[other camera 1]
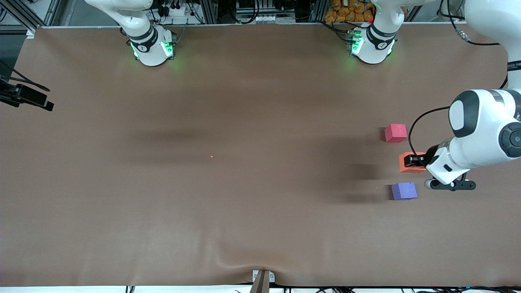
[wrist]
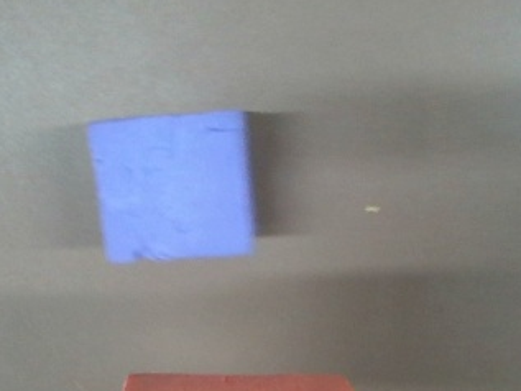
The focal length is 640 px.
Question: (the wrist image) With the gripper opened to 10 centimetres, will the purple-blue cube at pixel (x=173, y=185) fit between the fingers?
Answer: yes

